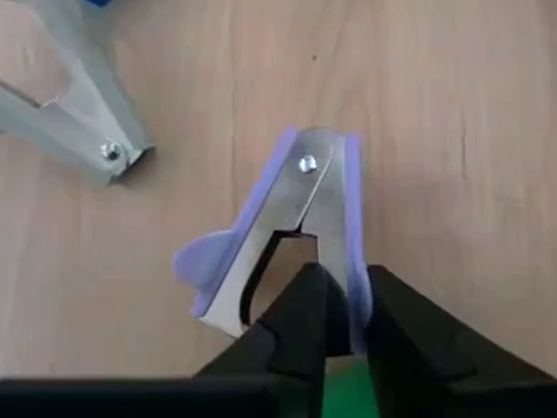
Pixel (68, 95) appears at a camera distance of 4.9 inches.
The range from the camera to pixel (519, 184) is 4.9 inches.
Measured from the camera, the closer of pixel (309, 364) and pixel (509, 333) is pixel (309, 364).
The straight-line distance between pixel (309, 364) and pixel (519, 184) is 3.7 inches.
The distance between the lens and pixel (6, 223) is 5.6 inches.
